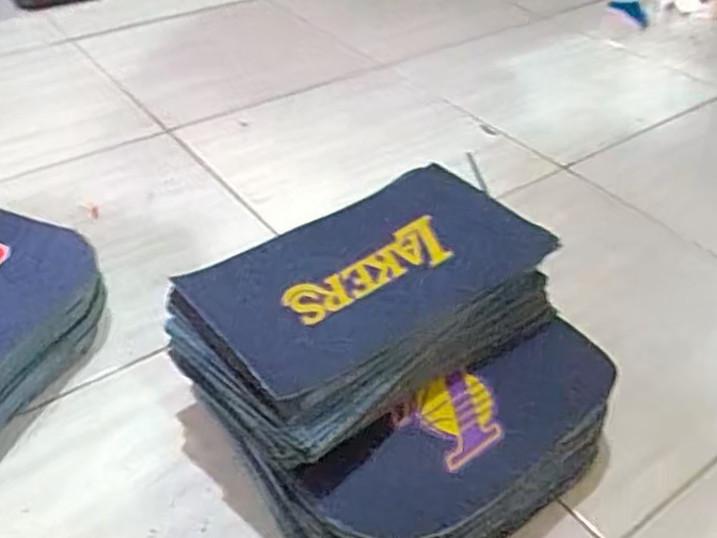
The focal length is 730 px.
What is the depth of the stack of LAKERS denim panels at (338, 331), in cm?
61.1
